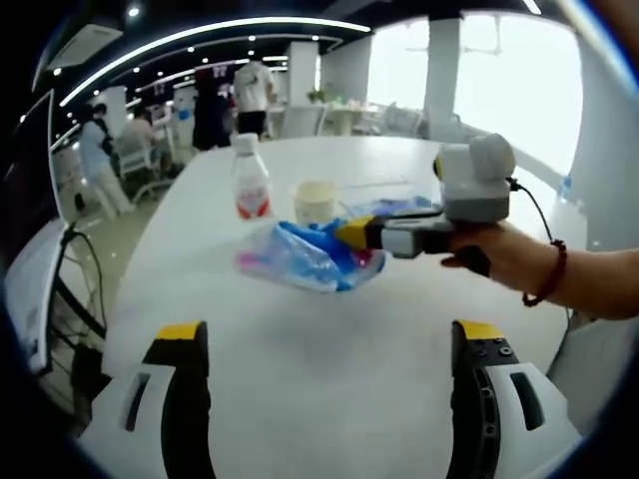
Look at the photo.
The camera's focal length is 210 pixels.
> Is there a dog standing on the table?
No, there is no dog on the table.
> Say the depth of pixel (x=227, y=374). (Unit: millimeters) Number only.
167
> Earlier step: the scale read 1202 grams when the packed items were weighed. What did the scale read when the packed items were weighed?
1202 grams
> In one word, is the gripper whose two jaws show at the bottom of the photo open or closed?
Open
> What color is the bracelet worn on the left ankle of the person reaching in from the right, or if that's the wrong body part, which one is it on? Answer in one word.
Wrist
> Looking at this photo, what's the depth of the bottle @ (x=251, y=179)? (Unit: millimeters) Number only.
253
